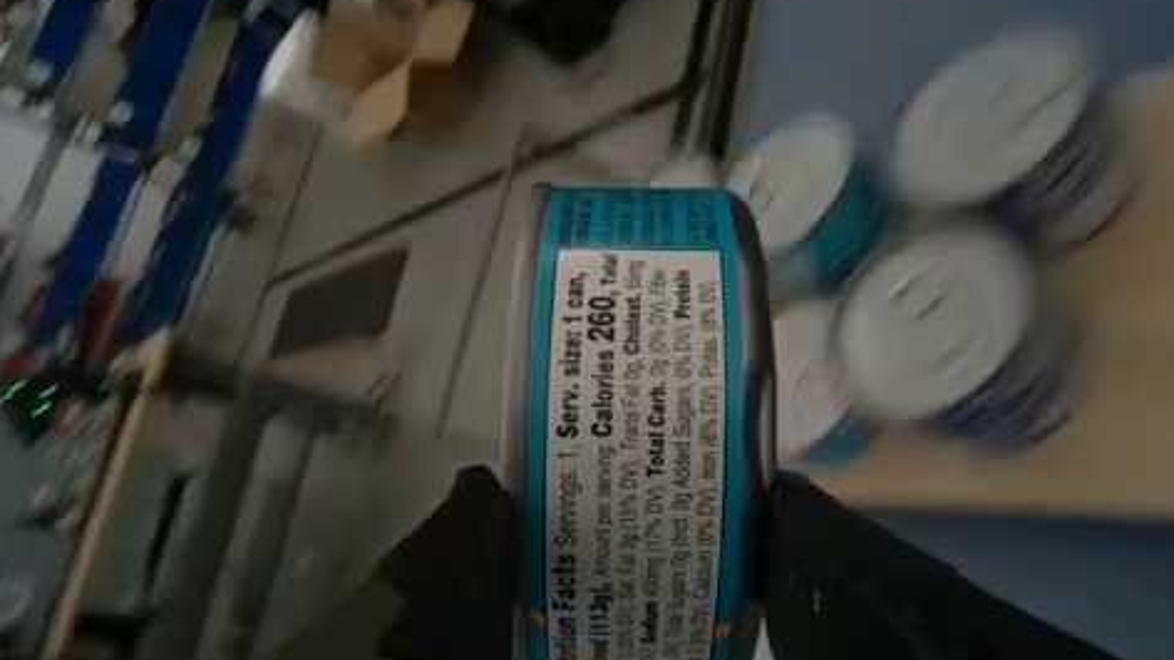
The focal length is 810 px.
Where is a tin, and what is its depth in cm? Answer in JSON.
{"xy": [644, 442], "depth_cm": 9.6}
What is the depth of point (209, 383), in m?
2.54
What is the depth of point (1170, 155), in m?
0.34
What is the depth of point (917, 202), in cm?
35.4
